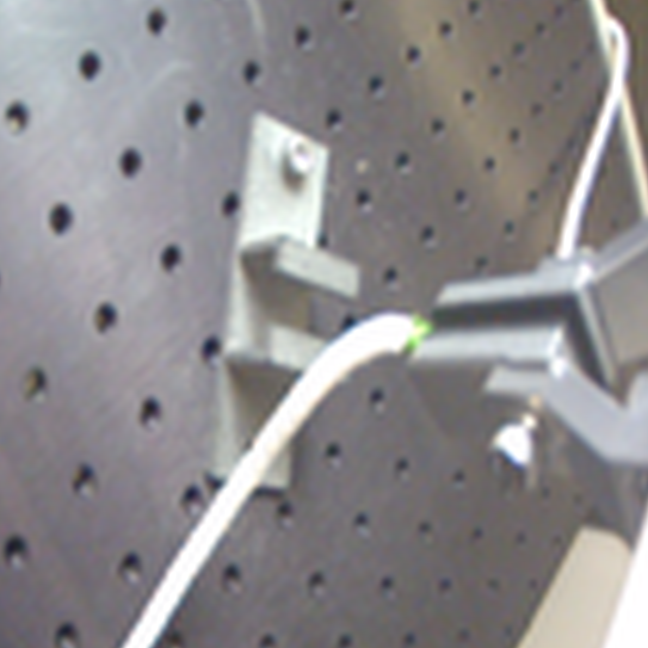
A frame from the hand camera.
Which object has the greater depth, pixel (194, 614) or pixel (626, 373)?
pixel (626, 373)
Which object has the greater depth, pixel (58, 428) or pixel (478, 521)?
pixel (478, 521)
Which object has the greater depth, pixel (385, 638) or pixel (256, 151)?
pixel (385, 638)
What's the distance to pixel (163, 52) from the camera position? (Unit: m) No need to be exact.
0.19
